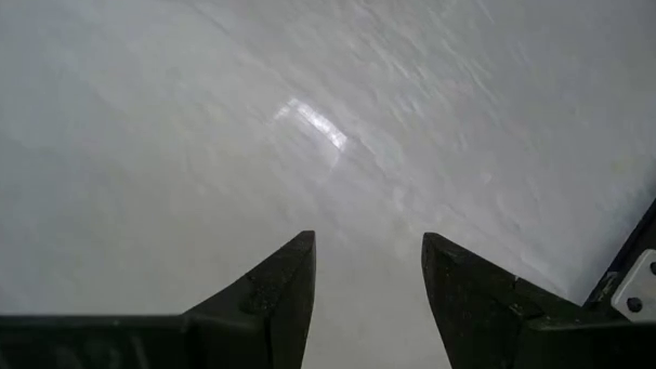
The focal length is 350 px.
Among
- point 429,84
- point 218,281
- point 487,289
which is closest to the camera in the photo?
point 487,289

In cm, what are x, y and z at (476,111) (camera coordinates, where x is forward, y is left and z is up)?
(26.5, -11.4, 5.5)

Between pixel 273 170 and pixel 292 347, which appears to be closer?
pixel 292 347

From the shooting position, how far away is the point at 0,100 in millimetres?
250

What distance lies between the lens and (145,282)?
24.0 centimetres

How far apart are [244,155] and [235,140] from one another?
0.013m

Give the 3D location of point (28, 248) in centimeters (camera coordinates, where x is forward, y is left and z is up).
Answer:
(23.9, 20.2, -4.3)

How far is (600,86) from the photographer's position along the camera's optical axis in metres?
0.273

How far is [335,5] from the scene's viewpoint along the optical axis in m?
0.269

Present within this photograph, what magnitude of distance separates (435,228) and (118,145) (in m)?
0.234

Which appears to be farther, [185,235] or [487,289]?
[185,235]

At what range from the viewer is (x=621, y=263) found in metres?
0.245

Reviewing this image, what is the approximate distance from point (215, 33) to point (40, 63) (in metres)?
0.125

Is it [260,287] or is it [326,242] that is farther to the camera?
[326,242]

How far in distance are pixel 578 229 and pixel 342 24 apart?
238 mm

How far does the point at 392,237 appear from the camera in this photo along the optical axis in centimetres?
25.1

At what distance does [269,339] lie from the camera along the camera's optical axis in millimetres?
60

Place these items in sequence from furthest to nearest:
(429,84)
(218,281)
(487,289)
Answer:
(429,84) > (218,281) > (487,289)

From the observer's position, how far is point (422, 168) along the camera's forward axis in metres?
0.258

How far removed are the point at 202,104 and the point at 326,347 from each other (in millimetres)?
193

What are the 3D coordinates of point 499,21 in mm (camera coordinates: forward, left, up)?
(275, -137, 130)

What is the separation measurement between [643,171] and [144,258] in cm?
38.0

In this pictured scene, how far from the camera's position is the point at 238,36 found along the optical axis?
0.863ft
